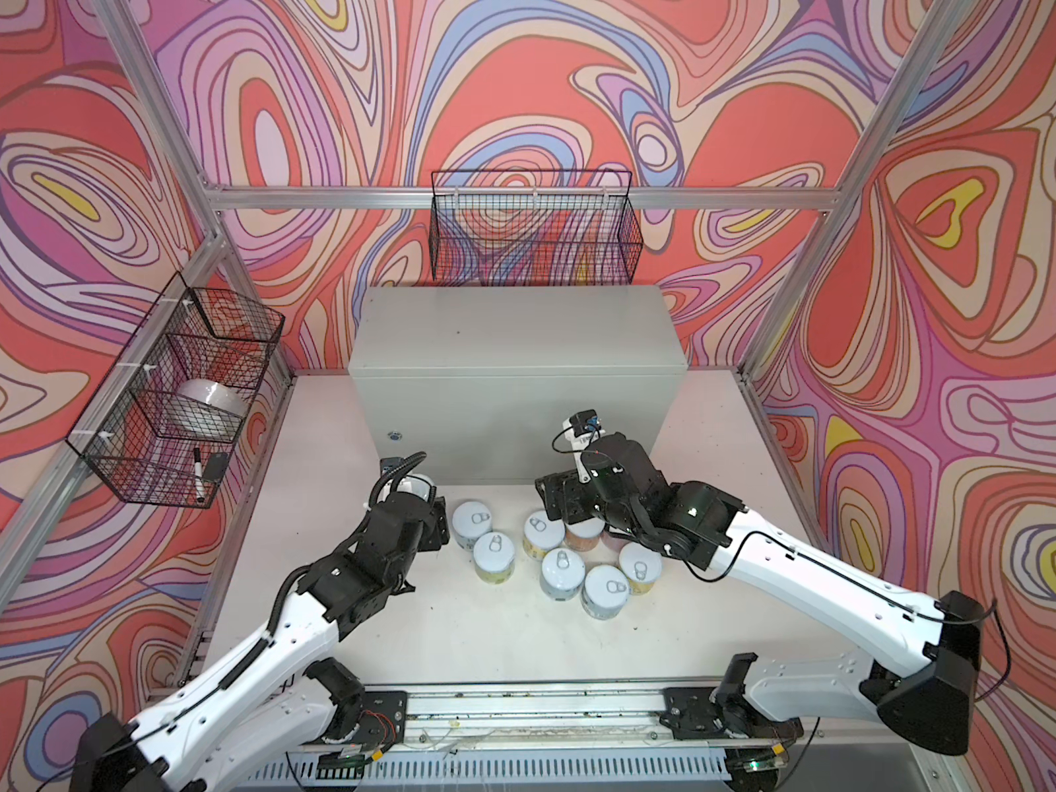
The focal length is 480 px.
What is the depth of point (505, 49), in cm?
77.3
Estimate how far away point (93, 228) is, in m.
0.67
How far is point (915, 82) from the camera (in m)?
0.77
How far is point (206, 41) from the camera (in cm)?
74.3
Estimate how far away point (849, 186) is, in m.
0.90
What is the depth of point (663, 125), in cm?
86.5
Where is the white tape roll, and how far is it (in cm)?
(207, 406), 71.3 cm
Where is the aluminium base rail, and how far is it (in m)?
(478, 737), 0.731 m
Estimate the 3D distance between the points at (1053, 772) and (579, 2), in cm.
121.3
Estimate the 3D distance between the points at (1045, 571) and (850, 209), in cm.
67.4
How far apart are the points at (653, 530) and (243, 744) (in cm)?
49.6
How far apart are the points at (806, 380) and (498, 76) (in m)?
0.87
